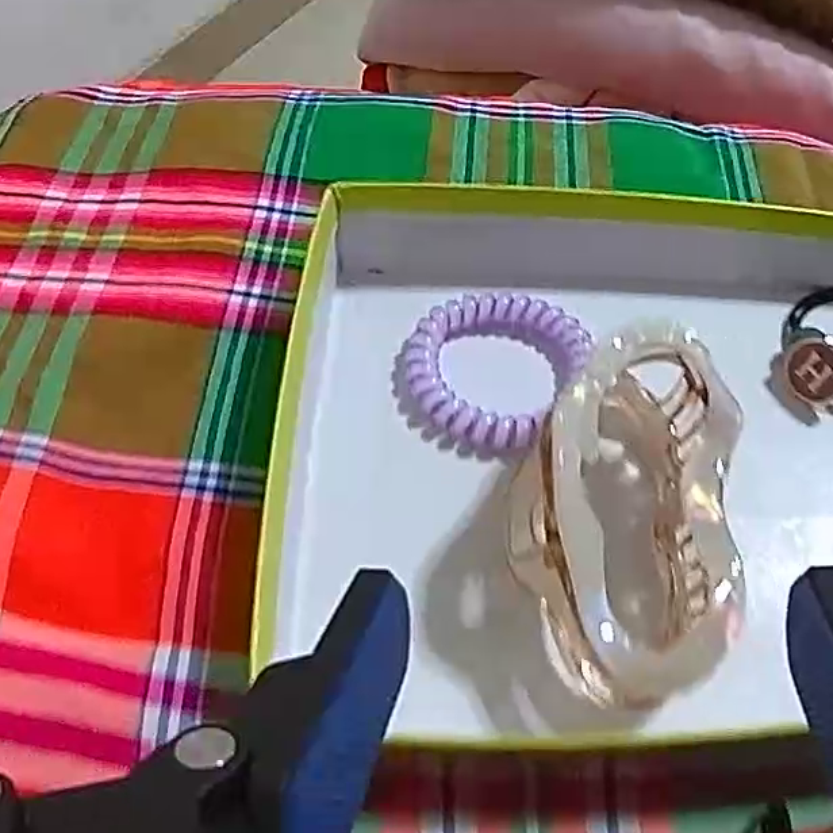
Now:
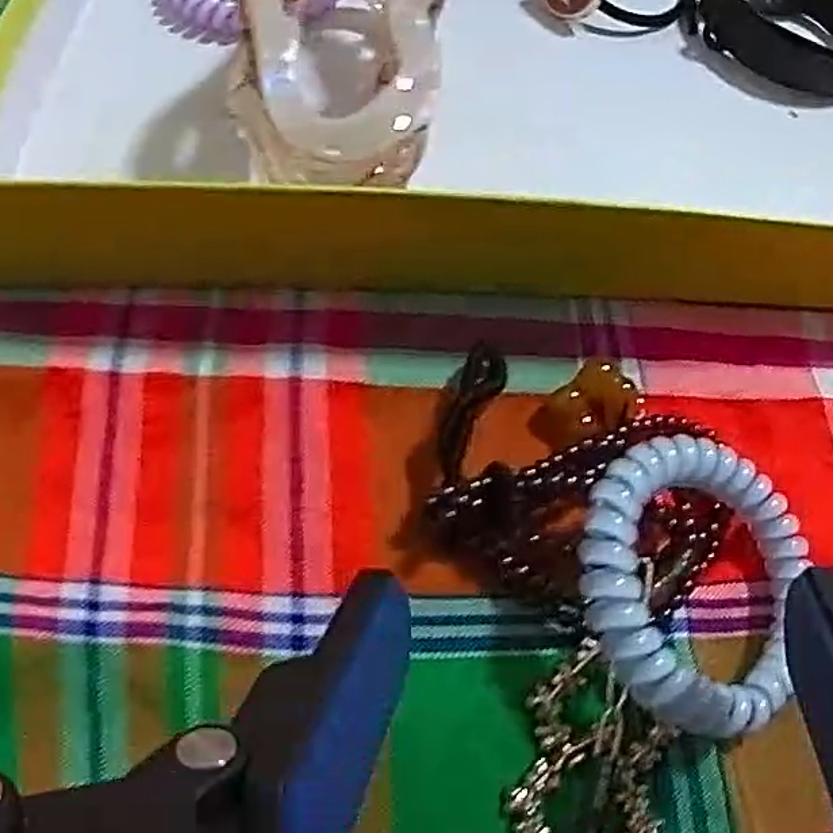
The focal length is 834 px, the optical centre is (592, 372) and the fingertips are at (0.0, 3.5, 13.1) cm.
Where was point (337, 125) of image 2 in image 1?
[661, 662]
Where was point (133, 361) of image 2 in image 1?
out of view
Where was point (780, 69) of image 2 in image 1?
out of view
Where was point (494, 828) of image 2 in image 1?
out of view
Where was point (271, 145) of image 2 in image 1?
[589, 666]
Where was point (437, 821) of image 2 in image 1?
out of view
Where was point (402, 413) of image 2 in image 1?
out of view
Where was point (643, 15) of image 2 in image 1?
out of view
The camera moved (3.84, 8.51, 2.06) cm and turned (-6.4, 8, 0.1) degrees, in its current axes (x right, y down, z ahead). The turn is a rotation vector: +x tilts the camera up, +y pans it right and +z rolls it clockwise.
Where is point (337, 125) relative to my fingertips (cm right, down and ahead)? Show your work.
Same point in image 1: (661, 662)
Lens distortion: large, but it mostly cancels out here
With the camera's turn undone = (661, 662) rotated by (6.4, -8, -0.1) degrees = (544, 561)
Disparity in y = 561 − 125 = 436 px
Pixels from centre = 561 − 372 = 189 px
Depth = (focal length × move down − pixels from centre × move ahead) ÷ disparity = (834 × 8.51 − 189 × 2.06) ÷ 436 = (7097.34 − 389.34) ÷ 436 = 6708 ÷ 436 = 15.4 cm
Right of the camera ≈ -5.0 cm
Down from the camera ≈ -4.9 cm
From the fingertips = (right, down, depth) − fingertips = (-5.0, -4.9, 15.4) − (0.0, 3.5, 13.1) = (-5.0, -8.4, 2.3) cm
If I closed now, would that point be between the fingertips? no
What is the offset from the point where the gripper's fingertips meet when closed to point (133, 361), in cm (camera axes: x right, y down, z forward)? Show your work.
Same point in image 1: out of view, so can't triangulate
Estimated depth ≈ 14.3 cm
Right of the camera ≈ -8.8 cm
Down from the camera ≈ -0.2 cm
From the fingertips = (right, down, depth) − fingertips = (-8.8, -0.2, 14.3) − (0.0, 3.5, 13.1) = (-8.8, -3.7, 1.2) cm
If I closed now, would that point be between the fingertips? no
